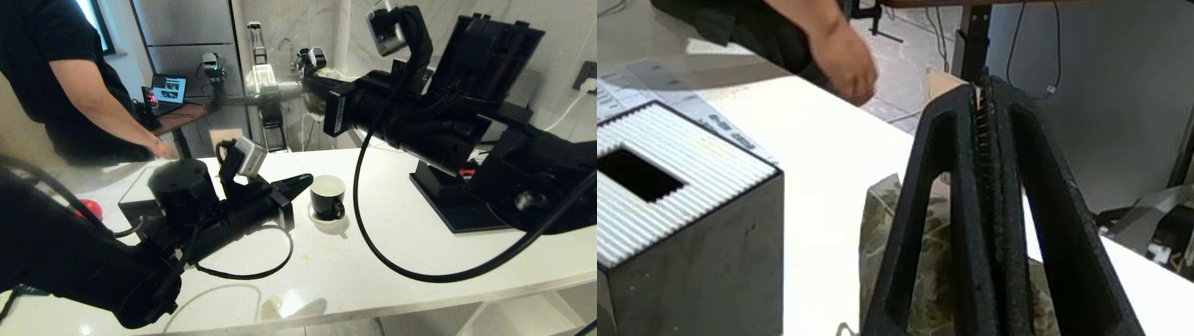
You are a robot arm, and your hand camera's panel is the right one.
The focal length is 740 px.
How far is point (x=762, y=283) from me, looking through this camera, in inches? 20.8
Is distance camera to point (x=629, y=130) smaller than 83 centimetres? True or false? true
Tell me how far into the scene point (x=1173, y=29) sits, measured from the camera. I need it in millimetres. 1592
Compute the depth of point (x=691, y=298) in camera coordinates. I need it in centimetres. 47.5
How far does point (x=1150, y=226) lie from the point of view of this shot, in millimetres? 1650
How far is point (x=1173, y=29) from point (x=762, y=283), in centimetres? 133.5
